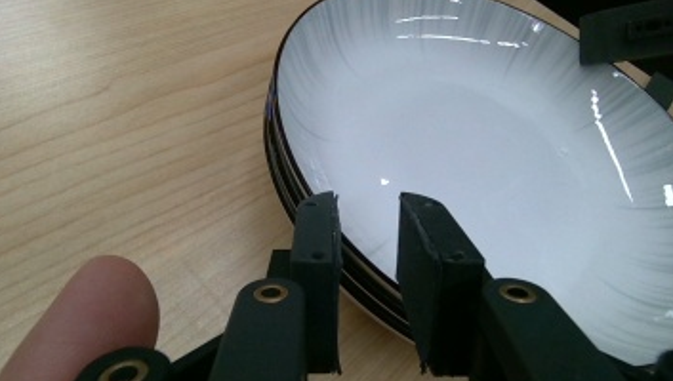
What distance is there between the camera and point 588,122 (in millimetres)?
208

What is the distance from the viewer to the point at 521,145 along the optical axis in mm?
204

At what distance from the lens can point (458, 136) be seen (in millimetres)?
200

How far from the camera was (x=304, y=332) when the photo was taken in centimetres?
6.0

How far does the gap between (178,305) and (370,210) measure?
0.077m

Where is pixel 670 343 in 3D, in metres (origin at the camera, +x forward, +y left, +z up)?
(0.121, -0.099, -0.046)

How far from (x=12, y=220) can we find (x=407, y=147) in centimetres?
15.3

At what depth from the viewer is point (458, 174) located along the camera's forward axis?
0.189 m

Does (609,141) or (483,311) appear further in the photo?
(609,141)

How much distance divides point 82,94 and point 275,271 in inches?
5.76

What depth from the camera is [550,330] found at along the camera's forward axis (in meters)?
0.059

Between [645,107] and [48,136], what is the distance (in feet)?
0.860

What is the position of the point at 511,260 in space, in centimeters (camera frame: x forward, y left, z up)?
(17.0, -7.2, -2.9)

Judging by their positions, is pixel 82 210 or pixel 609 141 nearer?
pixel 82 210

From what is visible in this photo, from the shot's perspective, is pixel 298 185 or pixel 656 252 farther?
pixel 656 252

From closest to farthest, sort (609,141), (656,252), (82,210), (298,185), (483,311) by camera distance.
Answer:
(483,311), (298,185), (82,210), (656,252), (609,141)

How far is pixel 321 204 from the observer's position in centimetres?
9.0

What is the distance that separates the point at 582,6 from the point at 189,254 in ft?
1.525

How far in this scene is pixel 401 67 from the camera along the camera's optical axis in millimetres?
204

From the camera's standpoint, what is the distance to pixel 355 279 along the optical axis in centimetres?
9.8

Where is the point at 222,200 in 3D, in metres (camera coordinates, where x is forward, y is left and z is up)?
(0.162, 0.045, -0.004)

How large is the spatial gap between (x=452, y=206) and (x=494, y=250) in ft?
0.082

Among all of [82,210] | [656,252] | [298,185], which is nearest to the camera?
[298,185]
